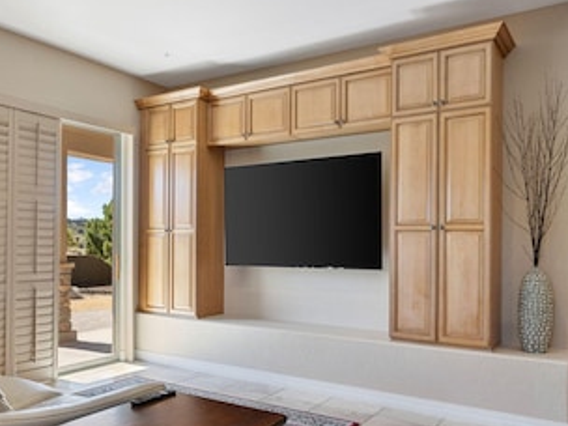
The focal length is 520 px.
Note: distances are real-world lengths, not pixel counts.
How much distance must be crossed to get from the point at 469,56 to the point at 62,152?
347cm

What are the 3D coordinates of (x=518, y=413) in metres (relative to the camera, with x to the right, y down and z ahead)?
(1.53, 1.33, 3.48)

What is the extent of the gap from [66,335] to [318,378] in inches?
115

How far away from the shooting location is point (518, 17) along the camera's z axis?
4.07 metres

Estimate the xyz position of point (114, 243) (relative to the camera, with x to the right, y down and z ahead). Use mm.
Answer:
(-1769, 332, 5314)

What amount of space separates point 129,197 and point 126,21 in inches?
72.1

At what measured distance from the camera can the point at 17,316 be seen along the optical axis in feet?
13.4

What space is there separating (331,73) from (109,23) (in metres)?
1.83

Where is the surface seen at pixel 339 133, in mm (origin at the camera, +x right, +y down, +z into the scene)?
(447, -655, 4484)

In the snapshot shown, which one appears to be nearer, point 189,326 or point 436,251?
point 436,251

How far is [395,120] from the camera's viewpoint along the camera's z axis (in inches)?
160

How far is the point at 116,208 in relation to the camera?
5.30m

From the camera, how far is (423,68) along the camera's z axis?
156 inches

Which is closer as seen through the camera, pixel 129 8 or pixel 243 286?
pixel 129 8

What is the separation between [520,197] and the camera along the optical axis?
13.0 ft

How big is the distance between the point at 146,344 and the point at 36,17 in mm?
3094

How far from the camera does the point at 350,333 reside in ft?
14.2

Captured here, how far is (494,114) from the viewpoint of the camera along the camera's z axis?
3.77 meters

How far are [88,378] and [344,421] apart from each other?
235 cm

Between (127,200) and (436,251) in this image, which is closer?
(436,251)

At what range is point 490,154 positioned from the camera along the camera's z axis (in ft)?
12.1
